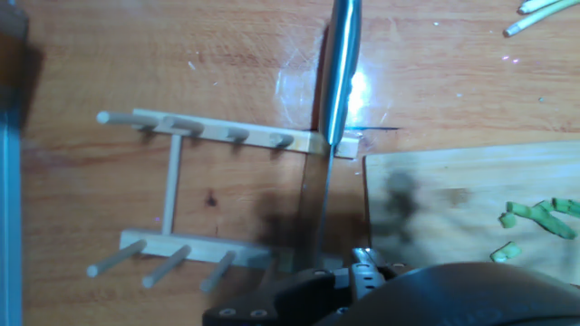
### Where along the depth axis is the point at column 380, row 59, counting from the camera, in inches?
15 in.

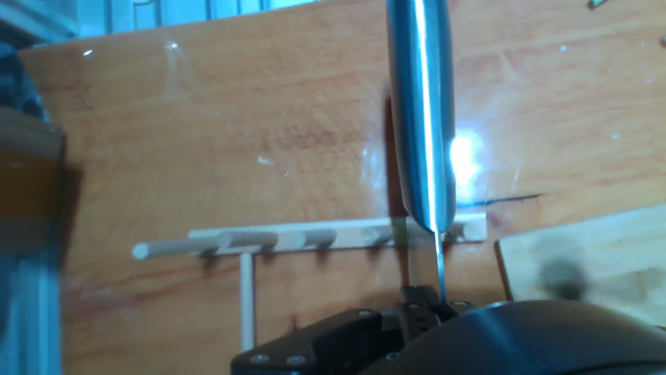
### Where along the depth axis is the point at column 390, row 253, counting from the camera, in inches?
13 in.

